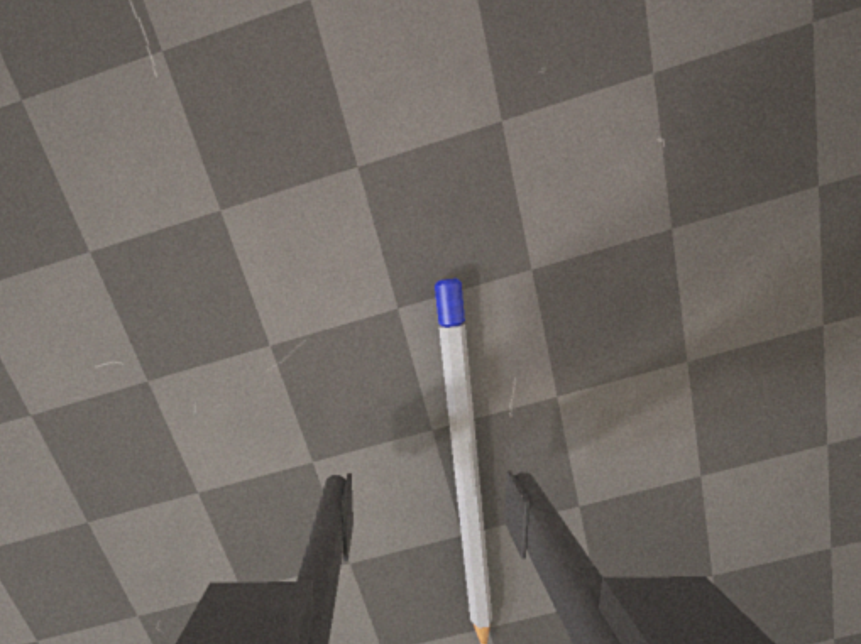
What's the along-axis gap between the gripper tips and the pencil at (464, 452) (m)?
0.01 meters
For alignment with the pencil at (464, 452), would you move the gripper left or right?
right
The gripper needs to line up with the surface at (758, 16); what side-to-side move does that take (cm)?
right 8 centimeters
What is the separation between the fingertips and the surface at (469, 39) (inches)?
4 inches
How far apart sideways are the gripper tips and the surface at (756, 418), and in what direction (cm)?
right 10 centimeters
